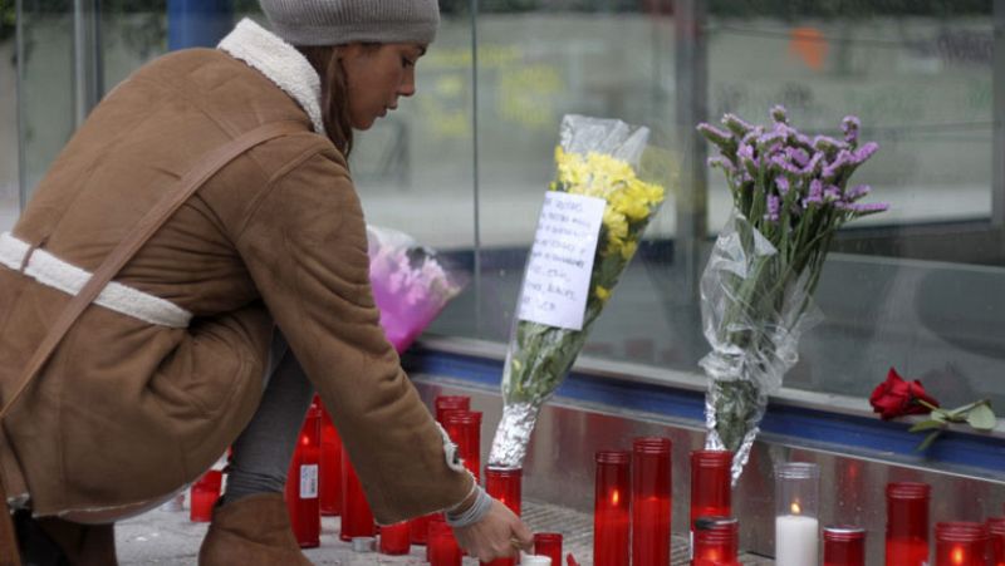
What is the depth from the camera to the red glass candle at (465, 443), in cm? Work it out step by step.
Edges: (477, 411), (476, 481)
True size across the line of sight ≈ 15.5 cm
Size in the image = √((477 − 476)² + (481 − 411)²) = 70 px
Focal length ≈ 2900 px
Distance from the camera = focal length × true size ÷ size in the image = 2900 × 15.5 ÷ 70 = 642.1 cm
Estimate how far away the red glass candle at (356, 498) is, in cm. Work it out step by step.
Edges: (345, 451), (342, 540)
True size across the line of sight ≈ 20.2 cm
Size in the image = √((345 − 342)² + (540 − 451)²) = 89 px
Distance from the camera = focal length × true size ÷ size in the image = 2900 × 20.2 ÷ 89 = 658.2 cm
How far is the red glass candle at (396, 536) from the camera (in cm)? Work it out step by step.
Edges: (395, 523), (395, 555)
True size across the line of sight ≈ 7.2 cm
Size in the image = 555 − 523 = 32 px
Distance from the camera = focal length × true size ÷ size in the image = 2900 × 7.2 ÷ 32 = 652.5 cm
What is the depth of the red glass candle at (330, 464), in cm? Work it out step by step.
Edges: (320, 398), (324, 516)
True size across the line of sight ≈ 28.9 cm
Size in the image = √((324 − 320)² + (516 − 398)²) = 118 px
Distance from the camera = focal length × true size ÷ size in the image = 2900 × 28.9 ÷ 118 = 710.3 cm
